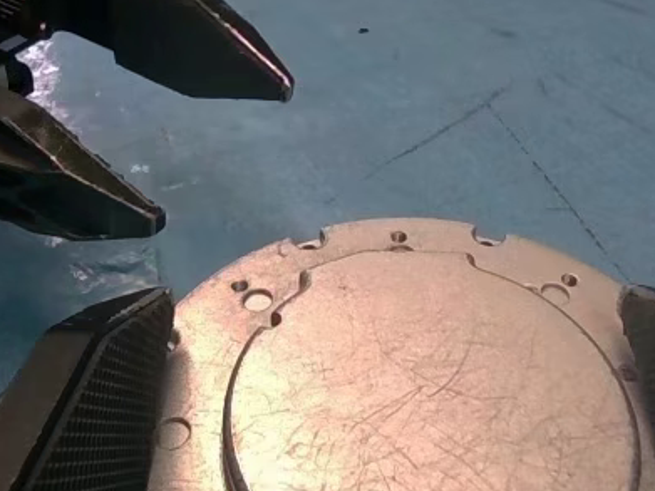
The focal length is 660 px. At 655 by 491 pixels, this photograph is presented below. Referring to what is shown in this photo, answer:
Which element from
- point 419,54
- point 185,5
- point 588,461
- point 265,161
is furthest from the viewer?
point 419,54

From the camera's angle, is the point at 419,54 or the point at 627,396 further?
the point at 419,54

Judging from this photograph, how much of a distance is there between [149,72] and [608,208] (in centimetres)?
13.1

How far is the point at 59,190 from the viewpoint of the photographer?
109mm

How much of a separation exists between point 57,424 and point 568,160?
0.18 metres

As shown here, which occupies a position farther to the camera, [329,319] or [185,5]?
[185,5]

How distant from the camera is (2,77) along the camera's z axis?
14.9 centimetres

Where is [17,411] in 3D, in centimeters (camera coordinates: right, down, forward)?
(-3.1, 1.7, 6.7)

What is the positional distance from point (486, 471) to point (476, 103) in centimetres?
17.0

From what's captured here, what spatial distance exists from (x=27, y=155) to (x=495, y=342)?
7.9 centimetres

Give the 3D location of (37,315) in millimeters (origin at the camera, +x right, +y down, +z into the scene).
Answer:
(-68, 17, 155)

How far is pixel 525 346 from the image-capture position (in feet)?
0.32

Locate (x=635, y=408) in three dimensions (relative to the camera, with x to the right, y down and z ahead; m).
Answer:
(0.042, 0.022, 0.091)

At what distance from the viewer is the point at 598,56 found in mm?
255

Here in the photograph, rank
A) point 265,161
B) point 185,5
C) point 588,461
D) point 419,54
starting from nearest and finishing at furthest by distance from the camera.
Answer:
1. point 588,461
2. point 185,5
3. point 265,161
4. point 419,54

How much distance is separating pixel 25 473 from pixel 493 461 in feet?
0.18

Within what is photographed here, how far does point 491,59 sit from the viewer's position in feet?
0.83

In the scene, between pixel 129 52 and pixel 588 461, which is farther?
pixel 129 52

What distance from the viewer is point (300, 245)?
0.12m

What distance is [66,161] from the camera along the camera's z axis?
108mm

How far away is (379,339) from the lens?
0.10 m

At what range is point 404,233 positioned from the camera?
0.12 metres

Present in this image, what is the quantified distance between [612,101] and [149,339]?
197mm
